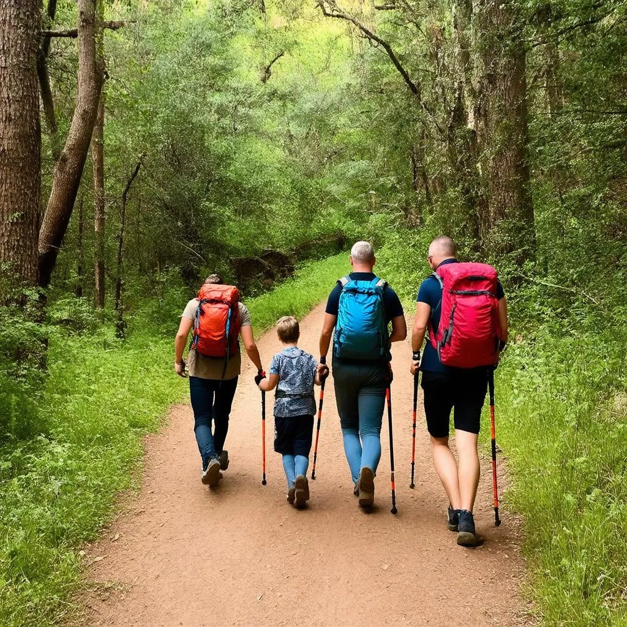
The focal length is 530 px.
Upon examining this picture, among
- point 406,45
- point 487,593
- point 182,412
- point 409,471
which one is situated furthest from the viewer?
point 406,45

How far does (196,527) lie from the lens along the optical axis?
4473 millimetres

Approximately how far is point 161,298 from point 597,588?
42.6 ft

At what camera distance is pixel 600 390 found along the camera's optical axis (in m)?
5.13

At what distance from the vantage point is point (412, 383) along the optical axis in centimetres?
869

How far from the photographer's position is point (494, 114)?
28.0 feet

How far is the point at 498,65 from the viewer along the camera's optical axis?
328 inches

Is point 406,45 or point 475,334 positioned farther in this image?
point 406,45

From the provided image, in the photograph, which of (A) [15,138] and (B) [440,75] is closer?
(A) [15,138]

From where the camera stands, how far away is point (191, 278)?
16.1 meters

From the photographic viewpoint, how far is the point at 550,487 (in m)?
3.91

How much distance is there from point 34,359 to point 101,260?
6.99m

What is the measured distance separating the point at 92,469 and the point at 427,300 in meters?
3.67

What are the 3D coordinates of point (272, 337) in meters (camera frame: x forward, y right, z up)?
(13.09, -1.01, -0.58)

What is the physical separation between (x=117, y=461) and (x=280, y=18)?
43.7 ft

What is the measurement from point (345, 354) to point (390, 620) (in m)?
1.90

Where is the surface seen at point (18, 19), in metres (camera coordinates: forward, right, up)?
(7.09, -3.97, 3.95)

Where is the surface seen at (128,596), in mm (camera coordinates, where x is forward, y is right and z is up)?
(3594, -1258, -1929)

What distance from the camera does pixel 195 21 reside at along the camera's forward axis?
18578 millimetres

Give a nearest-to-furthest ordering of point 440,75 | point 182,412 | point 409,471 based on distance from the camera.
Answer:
point 409,471 < point 182,412 < point 440,75

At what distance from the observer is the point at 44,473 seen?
488 cm

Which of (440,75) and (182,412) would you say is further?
(440,75)

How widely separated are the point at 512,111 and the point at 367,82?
40.6ft
